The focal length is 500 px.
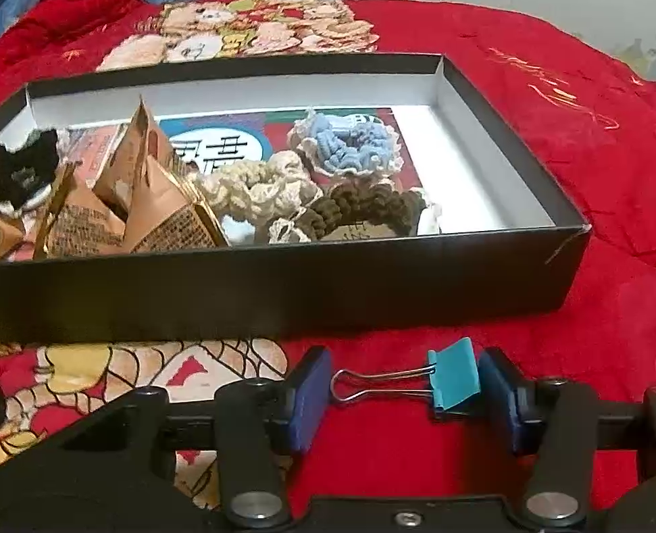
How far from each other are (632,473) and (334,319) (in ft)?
0.370

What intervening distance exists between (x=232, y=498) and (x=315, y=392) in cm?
5.5

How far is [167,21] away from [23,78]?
0.657 ft

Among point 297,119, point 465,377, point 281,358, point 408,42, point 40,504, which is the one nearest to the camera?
point 40,504

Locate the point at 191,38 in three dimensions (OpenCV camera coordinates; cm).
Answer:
(-16.3, -25.2, 51.7)

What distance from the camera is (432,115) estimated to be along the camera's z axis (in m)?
0.335

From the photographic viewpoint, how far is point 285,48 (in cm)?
47.9

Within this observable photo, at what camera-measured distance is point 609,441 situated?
82mm

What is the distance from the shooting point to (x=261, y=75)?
0.331 metres

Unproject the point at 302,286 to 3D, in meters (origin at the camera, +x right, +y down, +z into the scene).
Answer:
(-0.008, 0.007, 0.165)

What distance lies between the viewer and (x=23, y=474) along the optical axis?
0.060m

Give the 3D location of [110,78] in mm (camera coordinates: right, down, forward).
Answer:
(-163, -132, 326)

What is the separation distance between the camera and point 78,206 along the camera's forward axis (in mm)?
189

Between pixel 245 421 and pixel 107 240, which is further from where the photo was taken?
pixel 107 240

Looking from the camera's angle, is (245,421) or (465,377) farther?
(465,377)

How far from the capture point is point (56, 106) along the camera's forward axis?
0.328 meters

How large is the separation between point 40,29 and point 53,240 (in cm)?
53.7

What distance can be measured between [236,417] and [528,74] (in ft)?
1.403

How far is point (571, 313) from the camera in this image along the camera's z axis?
185 millimetres

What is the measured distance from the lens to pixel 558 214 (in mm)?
187

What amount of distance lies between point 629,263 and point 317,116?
6.53 inches

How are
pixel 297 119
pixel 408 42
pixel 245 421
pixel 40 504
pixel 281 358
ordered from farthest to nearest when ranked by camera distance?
pixel 408 42 > pixel 297 119 > pixel 281 358 > pixel 245 421 > pixel 40 504

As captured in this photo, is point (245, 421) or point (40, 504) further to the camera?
point (245, 421)
